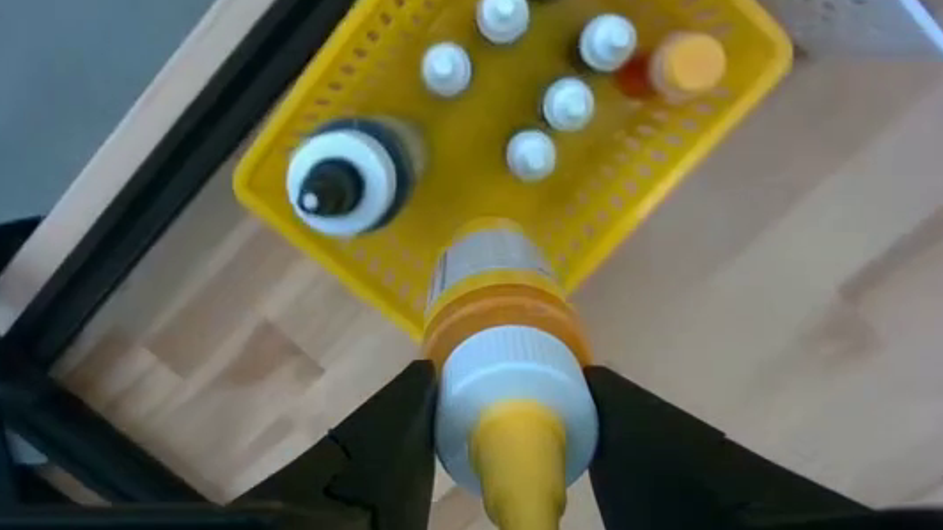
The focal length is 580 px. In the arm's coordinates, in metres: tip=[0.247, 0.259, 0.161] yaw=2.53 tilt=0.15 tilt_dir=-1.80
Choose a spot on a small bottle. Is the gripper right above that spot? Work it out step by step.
Small bottle: at (497, 380)
Where the gripper would land: (510, 387)
Offset right in the image ~ -0.002 m
Offset up in the image ~ 0.008 m
Image right, in the arm's axes = (cos(yaw), sin(yaw)) = (cos(2.53), sin(2.53)) = (-0.819, 0.574)
Image up, in the arm's axes = (-sin(yaw), cos(yaw)) = (-0.574, -0.819)
Move = offset right * image right + offset up * image up = -0.002 * (-0.819, 0.574) + 0.008 * (-0.574, -0.819) = (-0.003, -0.008) m
Goal = tip + move = (0.247, 0.259) + (-0.003, -0.008) = (0.244, 0.251) m
Length of the move = sqrt((-0.003)**2 + (-0.008)**2) = 0.009 m
Lined up (within 0.02 m)? 0.009 < 0.02, so yes
